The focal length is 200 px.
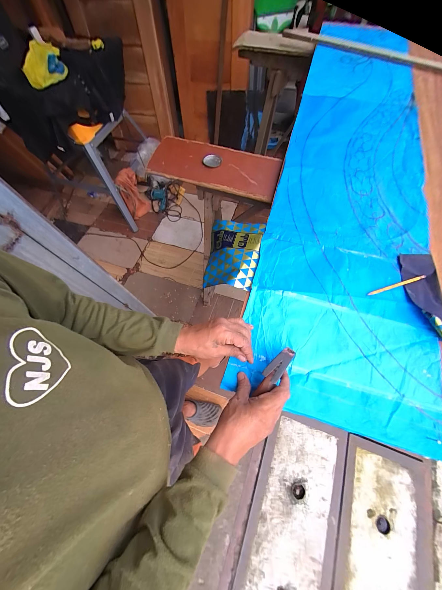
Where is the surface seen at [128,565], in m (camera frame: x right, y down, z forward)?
(-0.103, 0.301, 0.224)

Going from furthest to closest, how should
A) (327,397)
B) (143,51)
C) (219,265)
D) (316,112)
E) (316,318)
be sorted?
(143,51) → (316,112) → (219,265) → (316,318) → (327,397)

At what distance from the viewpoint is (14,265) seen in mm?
249

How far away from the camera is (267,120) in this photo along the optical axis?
1454 millimetres

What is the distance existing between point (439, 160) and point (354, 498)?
1514mm

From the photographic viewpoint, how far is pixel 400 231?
51.8 centimetres

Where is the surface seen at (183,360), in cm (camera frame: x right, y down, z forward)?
(-14.2, 24.7, 75.6)

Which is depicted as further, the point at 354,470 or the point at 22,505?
the point at 354,470

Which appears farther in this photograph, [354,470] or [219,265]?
[354,470]

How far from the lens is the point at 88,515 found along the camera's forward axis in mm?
183

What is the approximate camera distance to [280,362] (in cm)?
33.9

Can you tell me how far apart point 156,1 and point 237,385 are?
2125 millimetres

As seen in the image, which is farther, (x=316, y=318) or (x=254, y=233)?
(x=254, y=233)

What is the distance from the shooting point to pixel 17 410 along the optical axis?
17.0 cm

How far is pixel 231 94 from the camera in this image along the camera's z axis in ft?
5.280

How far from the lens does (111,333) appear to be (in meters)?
0.364

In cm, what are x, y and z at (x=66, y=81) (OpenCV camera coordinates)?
(-76.8, -105.5, 99.5)

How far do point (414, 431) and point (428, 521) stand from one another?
1.308 m

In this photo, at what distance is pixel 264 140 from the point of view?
1.737 metres

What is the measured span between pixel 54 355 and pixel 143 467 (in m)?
0.181

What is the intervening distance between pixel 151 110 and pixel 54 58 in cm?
93.1

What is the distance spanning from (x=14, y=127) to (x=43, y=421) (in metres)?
1.660

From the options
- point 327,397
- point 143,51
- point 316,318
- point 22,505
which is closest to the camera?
point 22,505
